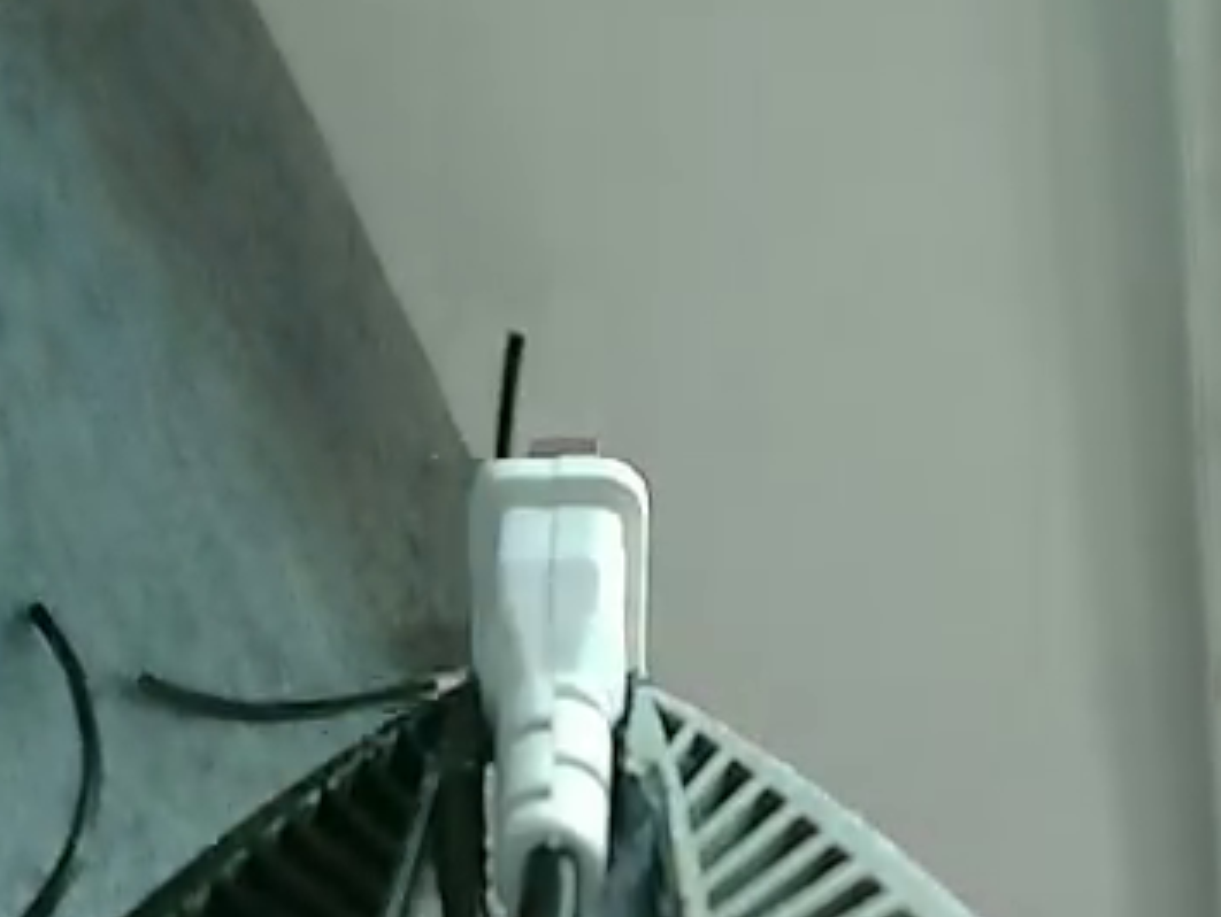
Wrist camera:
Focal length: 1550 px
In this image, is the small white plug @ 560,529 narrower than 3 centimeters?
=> yes
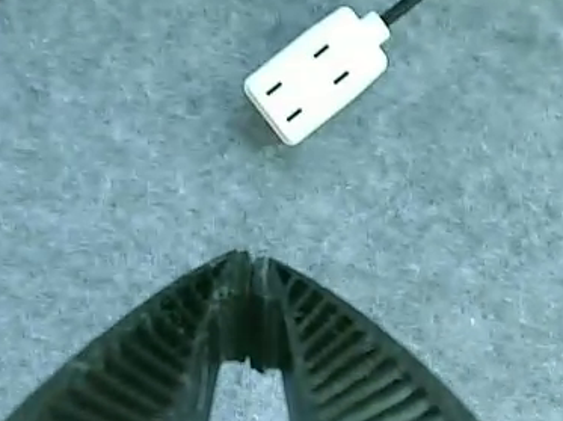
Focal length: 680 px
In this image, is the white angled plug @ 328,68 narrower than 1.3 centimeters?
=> no
